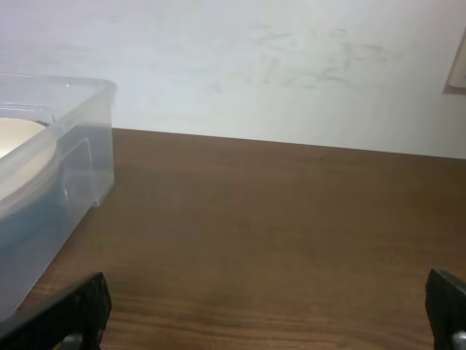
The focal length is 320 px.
* **forward reach from the fingertips to the container at (x=22, y=203) (metres):** 0.15
* **required lateral move for the container at (x=22, y=203):** left
